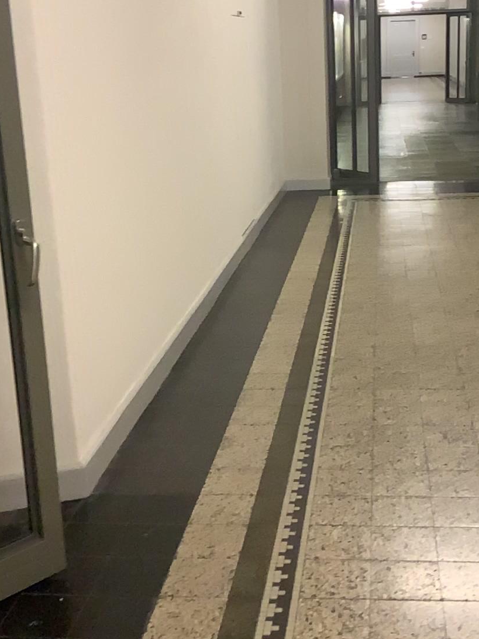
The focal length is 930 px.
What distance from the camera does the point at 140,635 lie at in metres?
2.55

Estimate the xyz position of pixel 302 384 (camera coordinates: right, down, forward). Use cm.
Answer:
(29, 29, 425)

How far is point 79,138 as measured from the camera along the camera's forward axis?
11.1ft

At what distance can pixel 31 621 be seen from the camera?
264 centimetres

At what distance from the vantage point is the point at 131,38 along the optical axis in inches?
161

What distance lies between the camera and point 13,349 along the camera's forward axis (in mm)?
2672

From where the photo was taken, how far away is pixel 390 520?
3.05 m

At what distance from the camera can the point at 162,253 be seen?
15.2 ft

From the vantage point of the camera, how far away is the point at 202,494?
330 cm

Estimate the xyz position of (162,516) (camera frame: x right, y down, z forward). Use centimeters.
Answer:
(-25, 65, 316)

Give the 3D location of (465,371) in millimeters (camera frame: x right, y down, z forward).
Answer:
(1048, 243, 4291)

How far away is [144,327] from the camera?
4.35m
